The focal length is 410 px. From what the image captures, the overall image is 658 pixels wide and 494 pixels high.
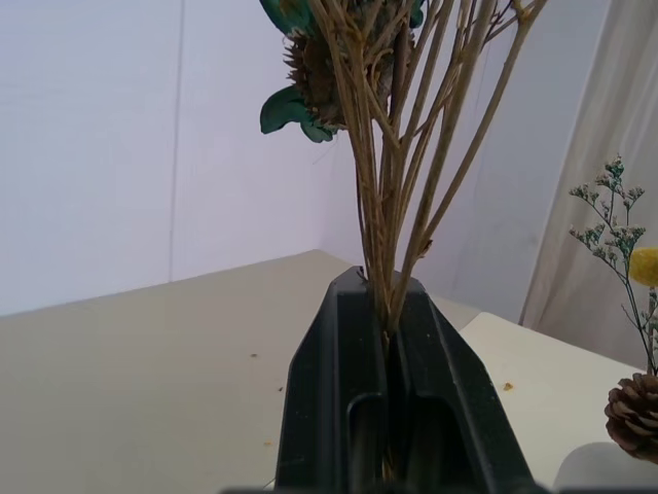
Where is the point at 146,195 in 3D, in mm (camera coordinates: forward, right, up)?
(561, -253, 75)

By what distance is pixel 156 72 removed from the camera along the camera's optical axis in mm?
524

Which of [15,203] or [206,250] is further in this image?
[206,250]

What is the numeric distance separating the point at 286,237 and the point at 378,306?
0.750m

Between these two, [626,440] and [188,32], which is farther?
[188,32]

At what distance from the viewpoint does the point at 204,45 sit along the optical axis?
566 mm

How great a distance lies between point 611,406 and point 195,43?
60.3 centimetres

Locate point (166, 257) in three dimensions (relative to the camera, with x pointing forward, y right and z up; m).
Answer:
(0.611, -0.246, -0.013)

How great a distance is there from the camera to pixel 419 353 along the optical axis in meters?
0.065

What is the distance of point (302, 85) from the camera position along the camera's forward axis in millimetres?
95

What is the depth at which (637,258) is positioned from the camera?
23.9 centimetres

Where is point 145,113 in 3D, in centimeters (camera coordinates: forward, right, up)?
(52.8, -24.1, 17.7)

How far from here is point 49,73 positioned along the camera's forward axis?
432mm

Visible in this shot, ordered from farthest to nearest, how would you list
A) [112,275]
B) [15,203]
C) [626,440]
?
[112,275], [15,203], [626,440]

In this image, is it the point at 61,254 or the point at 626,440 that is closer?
the point at 626,440

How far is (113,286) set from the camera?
558mm

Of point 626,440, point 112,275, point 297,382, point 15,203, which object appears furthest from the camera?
point 112,275

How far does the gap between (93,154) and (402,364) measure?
0.537 m

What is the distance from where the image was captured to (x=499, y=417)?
0.061 m

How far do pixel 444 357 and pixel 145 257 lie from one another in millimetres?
592

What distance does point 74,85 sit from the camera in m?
0.453

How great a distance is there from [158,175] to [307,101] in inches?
20.88

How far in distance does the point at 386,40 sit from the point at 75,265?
54.7 cm
